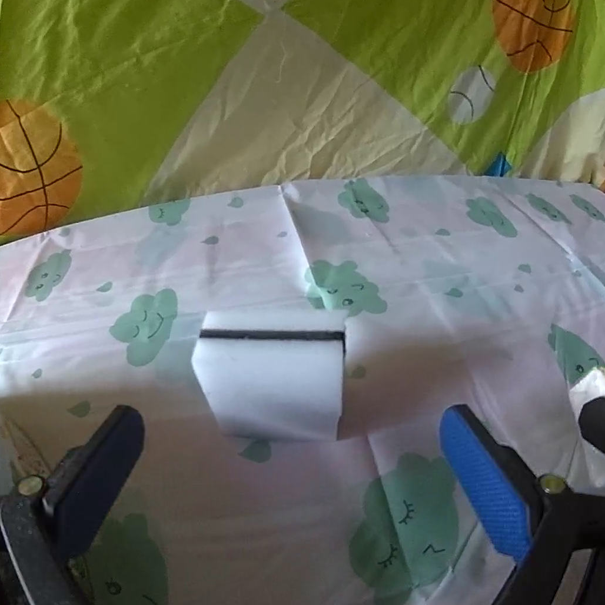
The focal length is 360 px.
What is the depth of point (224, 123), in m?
0.283
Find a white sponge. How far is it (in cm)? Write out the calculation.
Pixel: (269, 369)
Edges: (194, 371), (342, 376)
Span in the image = √((342 − 194)² + (376 − 371)²) = 148 px
True span ≈ 5.2 cm
Distance from the camera = focal length × true span ÷ span in the image = 360 × 5.2 ÷ 148 = 12.6 cm
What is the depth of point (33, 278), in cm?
25.5
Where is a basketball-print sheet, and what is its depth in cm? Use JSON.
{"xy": [34, 66], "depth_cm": 17.8}
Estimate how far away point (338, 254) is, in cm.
24.9
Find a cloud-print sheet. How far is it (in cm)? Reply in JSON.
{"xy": [482, 292], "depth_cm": 21.6}
